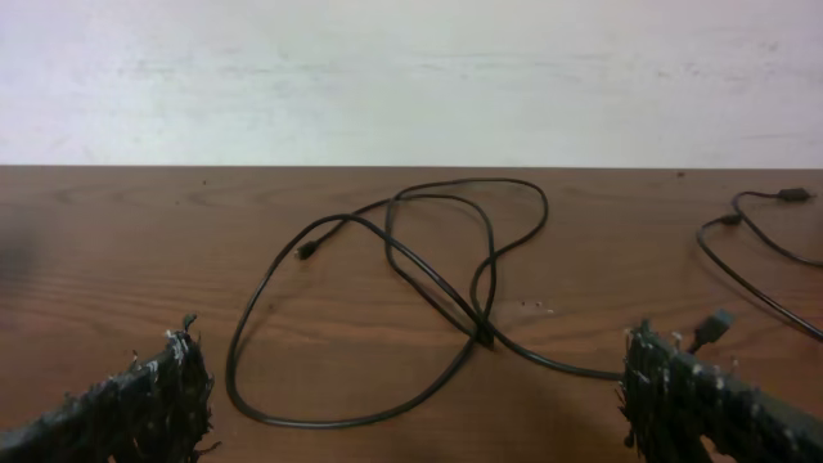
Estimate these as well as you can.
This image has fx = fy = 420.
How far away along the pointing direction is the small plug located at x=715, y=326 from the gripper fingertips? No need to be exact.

Roughly 18 cm.

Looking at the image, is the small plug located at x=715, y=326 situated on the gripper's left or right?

Right, as far as I can tell.

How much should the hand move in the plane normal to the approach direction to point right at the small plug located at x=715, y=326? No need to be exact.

It's 23 cm right and 12 cm down.

